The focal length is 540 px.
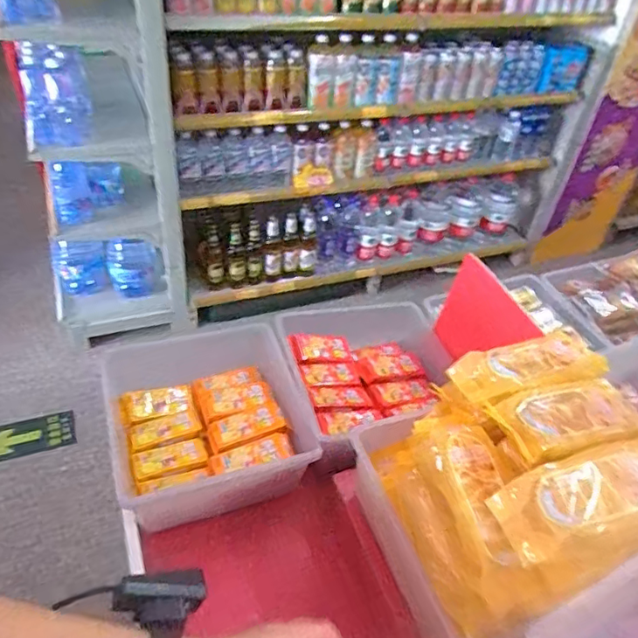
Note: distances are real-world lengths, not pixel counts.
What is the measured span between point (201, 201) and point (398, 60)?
31.64 inches

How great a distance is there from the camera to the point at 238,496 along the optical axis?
0.872 metres

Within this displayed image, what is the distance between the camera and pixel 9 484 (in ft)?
5.305

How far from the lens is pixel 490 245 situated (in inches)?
99.21

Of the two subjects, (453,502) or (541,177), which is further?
(541,177)

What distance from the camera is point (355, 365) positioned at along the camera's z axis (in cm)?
102.5

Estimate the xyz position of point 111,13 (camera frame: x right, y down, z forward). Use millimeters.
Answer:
(-561, -825, 1468)

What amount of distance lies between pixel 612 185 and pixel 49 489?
2.589m

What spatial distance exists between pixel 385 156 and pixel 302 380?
1.297 metres

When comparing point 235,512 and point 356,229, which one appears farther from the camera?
point 356,229

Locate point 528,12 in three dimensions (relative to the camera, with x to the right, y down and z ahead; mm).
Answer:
(691, -1012, 1795)

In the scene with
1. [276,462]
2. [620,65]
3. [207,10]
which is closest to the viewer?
[276,462]

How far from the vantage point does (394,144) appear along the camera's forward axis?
199.0 centimetres

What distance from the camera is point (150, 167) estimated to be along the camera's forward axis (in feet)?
5.693

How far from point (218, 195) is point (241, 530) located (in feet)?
4.276

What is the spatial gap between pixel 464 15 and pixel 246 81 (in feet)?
2.401

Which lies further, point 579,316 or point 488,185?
point 488,185

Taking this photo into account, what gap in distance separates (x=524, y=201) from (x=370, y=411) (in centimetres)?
180.8

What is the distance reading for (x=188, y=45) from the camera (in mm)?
1529

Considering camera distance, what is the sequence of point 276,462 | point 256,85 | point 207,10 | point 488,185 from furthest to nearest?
1. point 488,185
2. point 256,85
3. point 207,10
4. point 276,462

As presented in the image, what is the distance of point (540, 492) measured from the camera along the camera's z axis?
552 mm

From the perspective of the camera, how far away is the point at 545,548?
1.762 ft

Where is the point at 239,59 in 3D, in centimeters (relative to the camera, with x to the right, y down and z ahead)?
(-23.6, -76.5, 160.4)
